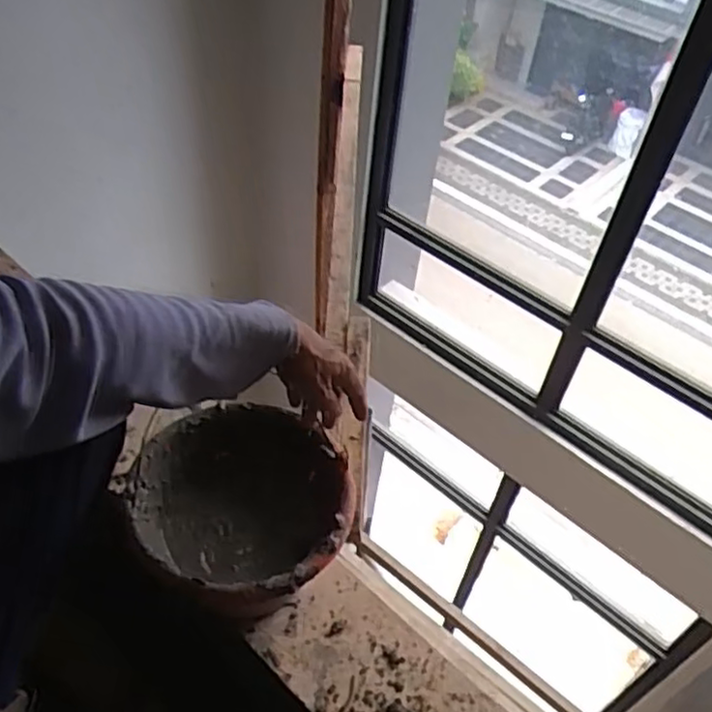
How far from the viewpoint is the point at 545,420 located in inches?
87.86

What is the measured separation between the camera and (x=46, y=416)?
0.437 m

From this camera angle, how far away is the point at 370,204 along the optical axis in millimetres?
2163

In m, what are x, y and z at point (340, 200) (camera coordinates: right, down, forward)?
(-0.032, -0.308, 1.368)

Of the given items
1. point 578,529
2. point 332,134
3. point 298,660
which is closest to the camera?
point 298,660

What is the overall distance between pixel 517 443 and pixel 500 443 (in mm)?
82

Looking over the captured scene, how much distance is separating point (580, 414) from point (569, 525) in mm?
548

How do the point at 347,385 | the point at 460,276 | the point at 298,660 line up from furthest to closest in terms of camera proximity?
the point at 460,276, the point at 298,660, the point at 347,385

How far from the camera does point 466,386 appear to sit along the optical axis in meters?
2.520

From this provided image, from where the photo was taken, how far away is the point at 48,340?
42.6 centimetres

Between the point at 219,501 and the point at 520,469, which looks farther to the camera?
the point at 520,469

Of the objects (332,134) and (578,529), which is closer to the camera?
(332,134)

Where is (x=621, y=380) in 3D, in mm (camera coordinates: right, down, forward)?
(770, 72, 1998)

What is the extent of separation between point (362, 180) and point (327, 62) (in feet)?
1.833

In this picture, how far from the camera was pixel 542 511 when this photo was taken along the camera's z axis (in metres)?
2.517

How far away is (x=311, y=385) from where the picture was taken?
640mm

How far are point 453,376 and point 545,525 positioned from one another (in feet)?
2.116

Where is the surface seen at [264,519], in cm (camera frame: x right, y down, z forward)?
(-10.6, 19.0, 80.2)

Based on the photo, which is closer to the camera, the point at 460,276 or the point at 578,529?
the point at 460,276

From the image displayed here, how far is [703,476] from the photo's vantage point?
75.24 inches

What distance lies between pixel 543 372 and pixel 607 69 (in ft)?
3.045

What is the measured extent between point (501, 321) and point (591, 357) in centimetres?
30.2

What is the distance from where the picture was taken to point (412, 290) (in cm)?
247.4
